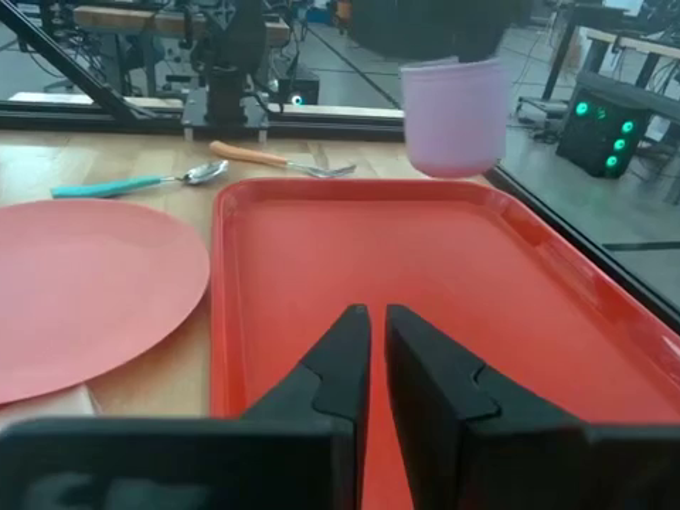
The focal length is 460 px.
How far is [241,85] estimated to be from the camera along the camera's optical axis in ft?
2.146

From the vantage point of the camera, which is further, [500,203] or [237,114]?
[237,114]

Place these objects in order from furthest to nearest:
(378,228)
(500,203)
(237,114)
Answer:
(237,114)
(500,203)
(378,228)

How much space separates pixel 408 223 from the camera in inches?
20.21

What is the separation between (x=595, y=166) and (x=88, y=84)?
3.610m

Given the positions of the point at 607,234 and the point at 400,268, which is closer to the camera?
the point at 400,268

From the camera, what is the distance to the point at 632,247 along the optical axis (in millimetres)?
2508

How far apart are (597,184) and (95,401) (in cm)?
361.7

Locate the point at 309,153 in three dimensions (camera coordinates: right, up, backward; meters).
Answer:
(-0.044, 0.145, -0.655)

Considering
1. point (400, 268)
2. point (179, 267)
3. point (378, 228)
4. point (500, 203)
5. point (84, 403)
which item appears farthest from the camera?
point (500, 203)

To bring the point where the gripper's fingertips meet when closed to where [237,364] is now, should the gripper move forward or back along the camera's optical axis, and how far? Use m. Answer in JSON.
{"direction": "forward", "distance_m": 0.191}

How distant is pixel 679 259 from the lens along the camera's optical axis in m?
2.442

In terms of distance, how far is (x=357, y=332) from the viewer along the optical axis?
0.089m

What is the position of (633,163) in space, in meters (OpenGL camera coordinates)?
(2.267, 0.706, -3.550)

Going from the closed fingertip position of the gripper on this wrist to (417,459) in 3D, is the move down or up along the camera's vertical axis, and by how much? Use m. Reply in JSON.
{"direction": "down", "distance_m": 0.018}

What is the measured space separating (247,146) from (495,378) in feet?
2.071

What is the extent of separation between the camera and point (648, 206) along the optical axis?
9.868 ft

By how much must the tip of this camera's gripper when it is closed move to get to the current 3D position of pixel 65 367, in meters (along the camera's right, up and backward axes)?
(-0.181, -0.053, -0.173)

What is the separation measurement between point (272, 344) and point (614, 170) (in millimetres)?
3770

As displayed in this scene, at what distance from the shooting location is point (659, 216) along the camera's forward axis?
289.6cm

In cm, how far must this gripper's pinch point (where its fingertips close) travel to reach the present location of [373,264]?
32.7

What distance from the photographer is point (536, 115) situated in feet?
13.332

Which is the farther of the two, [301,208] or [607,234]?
[607,234]

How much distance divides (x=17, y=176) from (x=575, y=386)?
588 mm

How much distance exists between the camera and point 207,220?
1.529 feet

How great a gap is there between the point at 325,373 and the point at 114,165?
0.573 meters

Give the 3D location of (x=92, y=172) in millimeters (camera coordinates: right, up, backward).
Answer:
(-292, 98, -529)
